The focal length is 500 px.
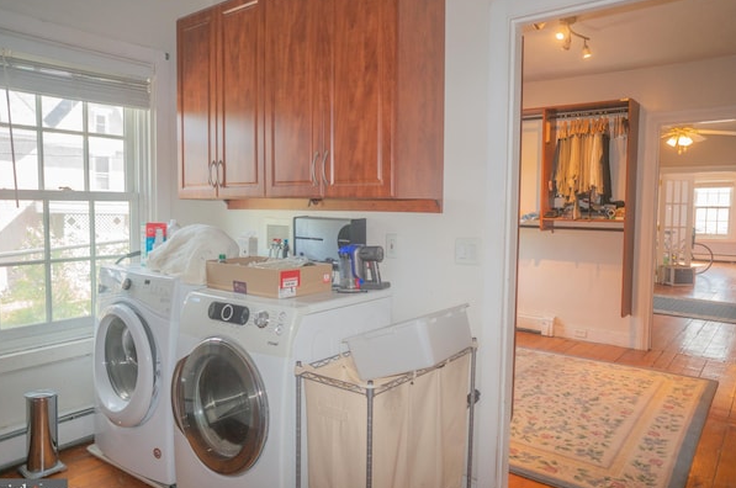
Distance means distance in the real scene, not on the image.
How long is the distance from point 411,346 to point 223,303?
0.76 meters

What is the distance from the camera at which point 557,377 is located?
3.71 metres

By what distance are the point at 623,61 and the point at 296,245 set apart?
3.35m

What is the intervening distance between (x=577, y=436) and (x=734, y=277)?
26.3 feet

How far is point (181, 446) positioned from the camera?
6.88 ft

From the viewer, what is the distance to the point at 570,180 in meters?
4.65

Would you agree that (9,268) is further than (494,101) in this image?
Yes

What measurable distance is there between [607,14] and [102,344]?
3.52 metres

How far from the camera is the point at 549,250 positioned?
5002 mm

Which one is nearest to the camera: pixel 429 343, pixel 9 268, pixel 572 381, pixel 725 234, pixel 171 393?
pixel 429 343

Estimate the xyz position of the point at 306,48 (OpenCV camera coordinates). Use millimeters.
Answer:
(-269, -856, 2208)

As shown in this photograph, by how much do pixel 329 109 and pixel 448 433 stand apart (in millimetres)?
1408

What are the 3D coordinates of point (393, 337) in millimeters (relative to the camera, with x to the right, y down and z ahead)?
(88, 314, 1693)

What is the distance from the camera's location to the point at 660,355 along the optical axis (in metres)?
4.35

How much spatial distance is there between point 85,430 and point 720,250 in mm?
12565

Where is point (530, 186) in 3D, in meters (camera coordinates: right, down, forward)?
(1.67, -0.59, 5.12)

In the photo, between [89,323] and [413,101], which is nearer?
[413,101]

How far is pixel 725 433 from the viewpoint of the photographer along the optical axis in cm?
285

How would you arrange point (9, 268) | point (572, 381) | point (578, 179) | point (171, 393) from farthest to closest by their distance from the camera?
point (578, 179) → point (572, 381) → point (9, 268) → point (171, 393)

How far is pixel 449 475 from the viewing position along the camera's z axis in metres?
1.99

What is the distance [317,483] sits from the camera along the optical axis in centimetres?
179

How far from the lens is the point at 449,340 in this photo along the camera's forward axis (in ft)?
6.09

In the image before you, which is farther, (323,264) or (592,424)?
(592,424)
